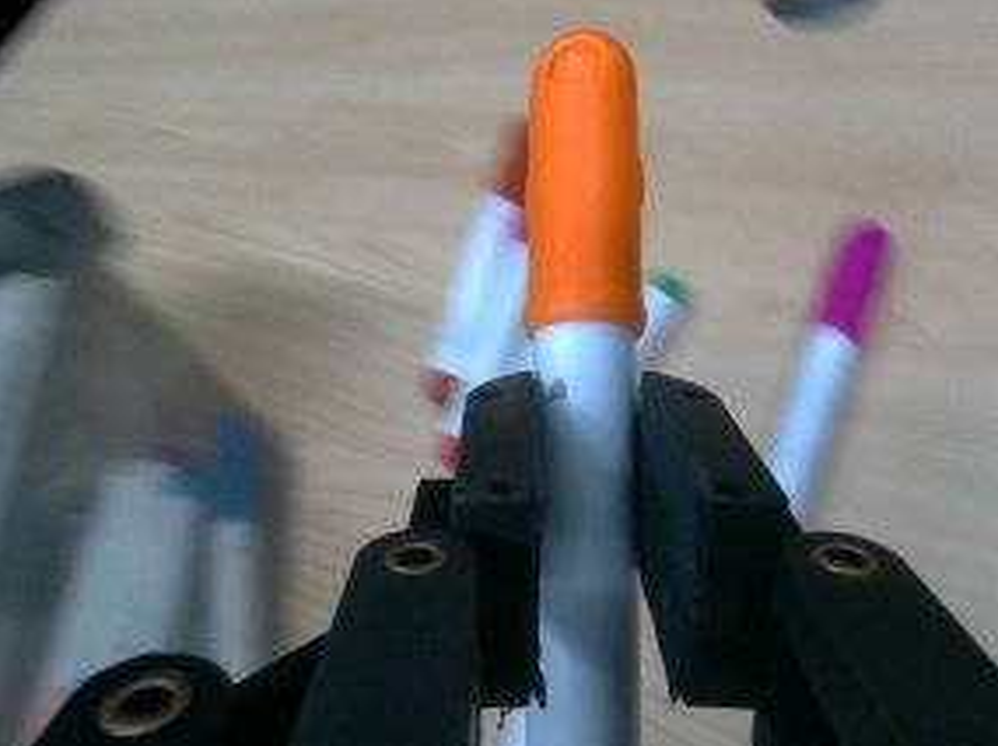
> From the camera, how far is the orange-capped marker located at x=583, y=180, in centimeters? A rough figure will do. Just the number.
10
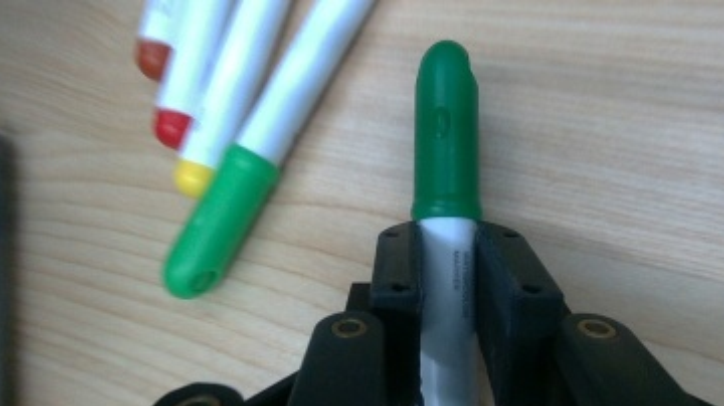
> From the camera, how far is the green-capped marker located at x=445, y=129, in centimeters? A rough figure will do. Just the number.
10
